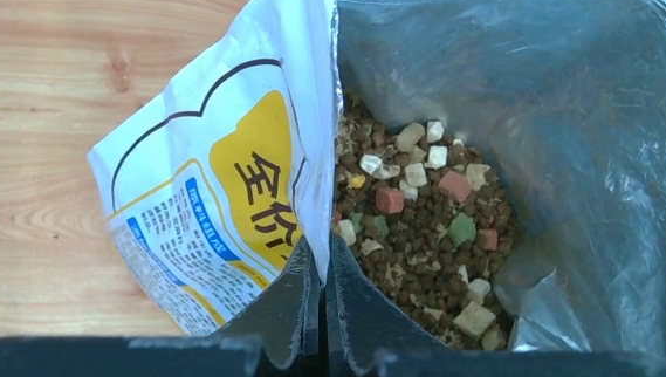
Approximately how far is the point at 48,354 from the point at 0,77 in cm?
41.6

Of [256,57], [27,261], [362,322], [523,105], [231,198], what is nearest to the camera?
[362,322]

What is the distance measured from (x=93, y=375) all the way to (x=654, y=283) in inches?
8.21

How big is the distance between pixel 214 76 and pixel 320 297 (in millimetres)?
105

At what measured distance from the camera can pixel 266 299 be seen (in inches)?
3.90

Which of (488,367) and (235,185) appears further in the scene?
(235,185)

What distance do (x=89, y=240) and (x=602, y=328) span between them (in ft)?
1.112

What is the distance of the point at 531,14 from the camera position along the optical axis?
0.192 metres

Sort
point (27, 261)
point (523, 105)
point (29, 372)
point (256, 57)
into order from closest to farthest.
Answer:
point (29, 372)
point (256, 57)
point (523, 105)
point (27, 261)

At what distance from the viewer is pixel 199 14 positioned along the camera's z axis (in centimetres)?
41.6

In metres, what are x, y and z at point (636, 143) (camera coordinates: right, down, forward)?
(0.118, -0.018, 0.197)

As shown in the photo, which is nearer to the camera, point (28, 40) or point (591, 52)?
point (591, 52)

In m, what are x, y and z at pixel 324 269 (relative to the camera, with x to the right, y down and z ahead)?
(-0.002, 0.019, 0.117)

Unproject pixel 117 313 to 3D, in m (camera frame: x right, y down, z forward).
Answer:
(-0.162, 0.094, 0.378)

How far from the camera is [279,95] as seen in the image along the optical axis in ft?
0.533

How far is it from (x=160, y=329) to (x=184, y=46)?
22.6cm

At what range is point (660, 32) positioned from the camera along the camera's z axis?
17.6 cm

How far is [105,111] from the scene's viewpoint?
1.273 ft

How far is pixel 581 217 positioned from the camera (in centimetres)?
23.2

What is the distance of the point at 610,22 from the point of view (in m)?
0.185

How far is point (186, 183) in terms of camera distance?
0.642ft

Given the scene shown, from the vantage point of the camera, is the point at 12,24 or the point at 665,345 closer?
the point at 665,345

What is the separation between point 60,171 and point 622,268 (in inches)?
14.43
